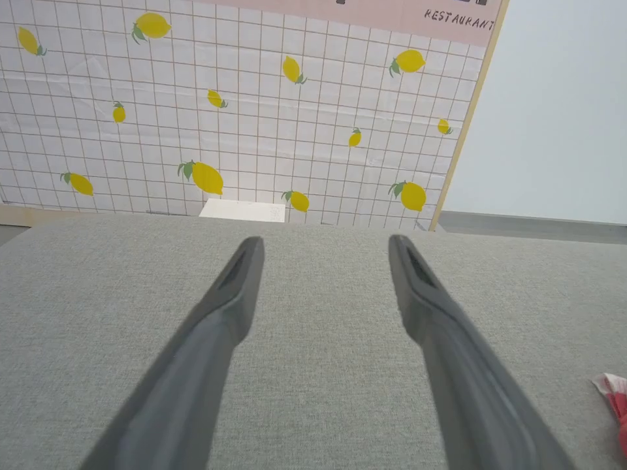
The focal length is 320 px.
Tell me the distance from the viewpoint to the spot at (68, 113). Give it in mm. 723 mm
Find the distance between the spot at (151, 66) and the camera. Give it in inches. 26.9 in
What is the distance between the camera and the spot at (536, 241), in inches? 17.1 in
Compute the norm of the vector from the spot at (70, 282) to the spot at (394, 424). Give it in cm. 27.8 cm
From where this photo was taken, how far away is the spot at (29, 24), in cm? 62.2 cm
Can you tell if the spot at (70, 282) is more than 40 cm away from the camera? no
